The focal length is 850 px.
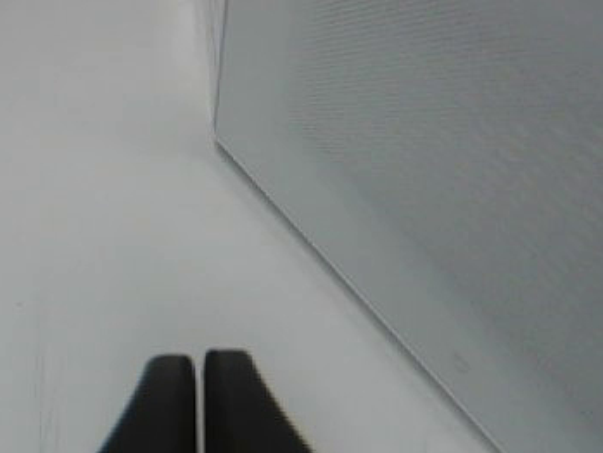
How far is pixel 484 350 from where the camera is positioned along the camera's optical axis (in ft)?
1.165

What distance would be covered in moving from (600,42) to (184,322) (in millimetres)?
232

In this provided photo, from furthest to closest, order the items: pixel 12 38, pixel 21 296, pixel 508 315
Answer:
pixel 12 38
pixel 21 296
pixel 508 315

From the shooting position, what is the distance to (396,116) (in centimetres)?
32.2

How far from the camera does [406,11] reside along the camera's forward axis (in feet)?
0.950

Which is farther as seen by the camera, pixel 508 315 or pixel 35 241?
pixel 35 241

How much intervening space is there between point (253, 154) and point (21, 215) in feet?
0.402

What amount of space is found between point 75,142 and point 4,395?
0.148m

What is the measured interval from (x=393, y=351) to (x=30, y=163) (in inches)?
8.31

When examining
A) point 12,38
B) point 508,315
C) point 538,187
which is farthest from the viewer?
point 12,38

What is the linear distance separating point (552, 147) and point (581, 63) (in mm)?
32

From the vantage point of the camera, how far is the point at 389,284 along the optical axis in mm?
388

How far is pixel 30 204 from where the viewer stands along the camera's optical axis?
0.428 meters

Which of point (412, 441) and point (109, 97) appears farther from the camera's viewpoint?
point (109, 97)

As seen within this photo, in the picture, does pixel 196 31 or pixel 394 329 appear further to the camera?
pixel 196 31

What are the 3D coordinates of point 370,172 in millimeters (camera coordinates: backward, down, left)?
(-353, -22, -28)

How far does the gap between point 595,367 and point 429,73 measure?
0.377ft

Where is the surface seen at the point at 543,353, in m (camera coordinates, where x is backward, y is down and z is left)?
(-0.327, 0.046, -0.087)

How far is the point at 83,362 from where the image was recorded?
38.4 centimetres

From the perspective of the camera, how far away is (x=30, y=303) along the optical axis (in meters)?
0.397

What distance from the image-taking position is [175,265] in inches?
16.53

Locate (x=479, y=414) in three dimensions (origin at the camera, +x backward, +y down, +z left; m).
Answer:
(-0.386, 0.081, -0.076)

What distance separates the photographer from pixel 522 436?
36.8cm
